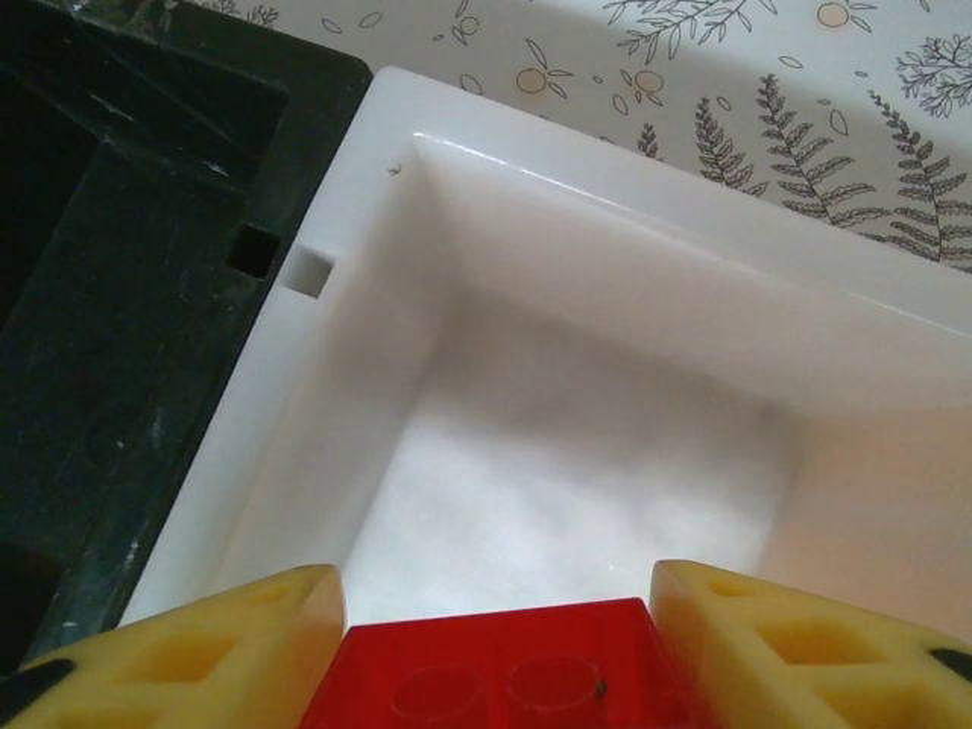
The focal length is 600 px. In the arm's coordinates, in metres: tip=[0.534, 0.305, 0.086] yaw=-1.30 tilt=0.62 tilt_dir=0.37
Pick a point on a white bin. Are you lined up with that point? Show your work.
White bin: pixel (608, 441)
Where the gripper would land if lowered vertically: (498, 589)
Error right in the picture ≈ 0.026 m
Error up in the picture ≈ 0.026 m
Picture right, in the arm's axes = (cos(yaw), sin(yaw)) = (cos(-1.30), sin(-1.30)) = (0.267, -0.964)
Picture up, in the arm's axes = (-sin(yaw), cos(yaw)) = (0.964, 0.267)
Move = error right × picture right + error up × picture up = 0.026 × (0.267, -0.964) + 0.026 × (0.964, 0.267) = (0.032, -0.018) m
Target = tip + move = (0.534, 0.305) + (0.032, -0.018) = (0.566, 0.287) m
Distance to move = √(0.032² + (-0.018)²) = 0.037 m
Lined up (within 0.02 m)? 0.037 ≥ 0.02, so no
